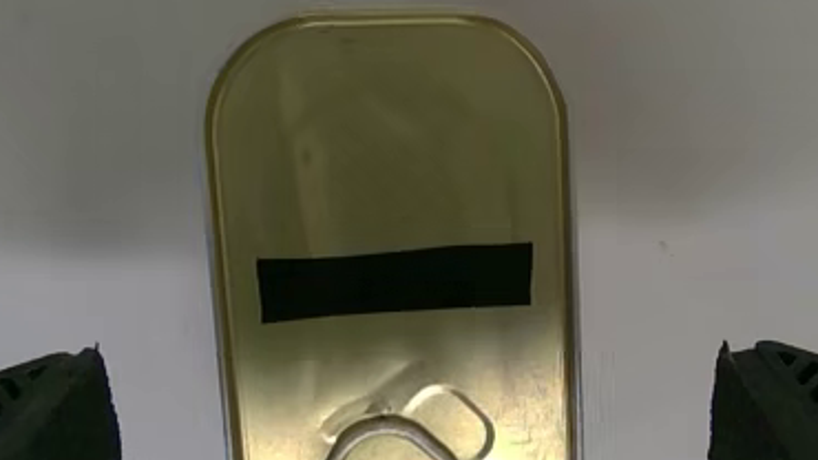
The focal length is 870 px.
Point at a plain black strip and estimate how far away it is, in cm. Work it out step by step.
Location: (396, 279)
Opposite edges: (260, 291), (532, 273)
Size in the image = √((532 − 260)² + (291 − 273)²) = 273 px
Real size ≈ 4.3 cm
Depth = focal length × real size / size in the image = 870 × 4.3 / 273 = 13.7 cm
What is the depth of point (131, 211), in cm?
17.6
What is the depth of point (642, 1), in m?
0.181
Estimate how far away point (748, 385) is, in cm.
10.4
